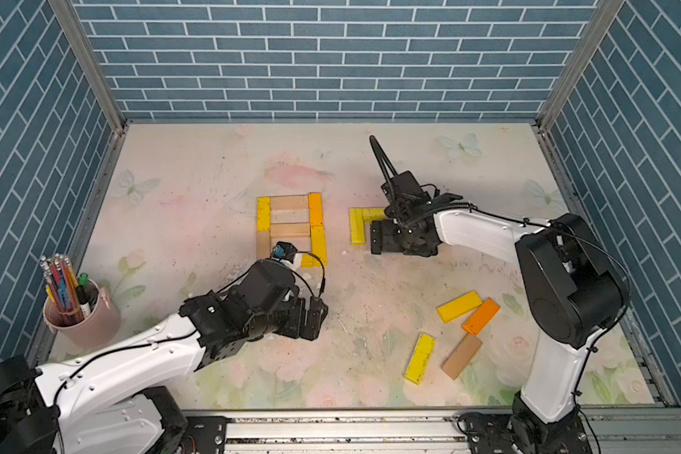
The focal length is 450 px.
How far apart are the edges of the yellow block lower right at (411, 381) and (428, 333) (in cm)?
9.0
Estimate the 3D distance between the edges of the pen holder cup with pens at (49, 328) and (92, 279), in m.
0.11
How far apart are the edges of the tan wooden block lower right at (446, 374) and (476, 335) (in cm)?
9.5
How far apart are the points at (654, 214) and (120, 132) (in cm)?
127.6
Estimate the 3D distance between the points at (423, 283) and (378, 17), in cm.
59.6
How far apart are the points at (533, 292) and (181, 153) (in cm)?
89.8
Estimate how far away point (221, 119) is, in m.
1.28
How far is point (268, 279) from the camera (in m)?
0.62
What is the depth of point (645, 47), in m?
0.91
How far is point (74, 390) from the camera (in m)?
0.45
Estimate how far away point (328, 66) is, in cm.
112.9
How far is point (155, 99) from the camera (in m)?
1.22
